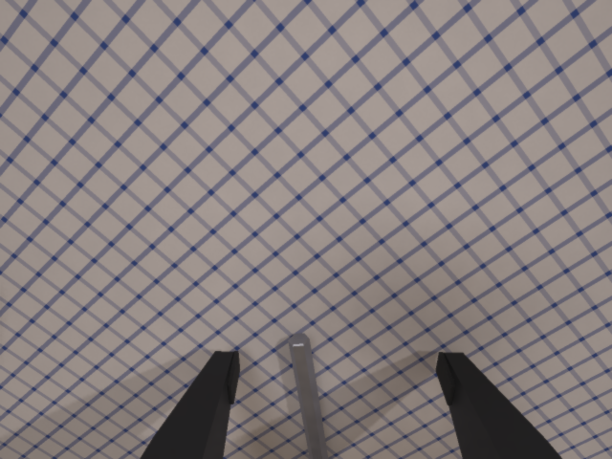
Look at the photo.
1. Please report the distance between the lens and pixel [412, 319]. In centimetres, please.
About 14.2 cm from the camera.
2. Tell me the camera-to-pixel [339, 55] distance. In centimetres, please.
It's 10.9 cm away.
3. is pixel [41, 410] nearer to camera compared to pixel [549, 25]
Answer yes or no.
No.
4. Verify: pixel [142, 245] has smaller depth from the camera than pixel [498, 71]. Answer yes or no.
No.
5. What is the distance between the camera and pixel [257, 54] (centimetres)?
The depth is 10.9 cm.
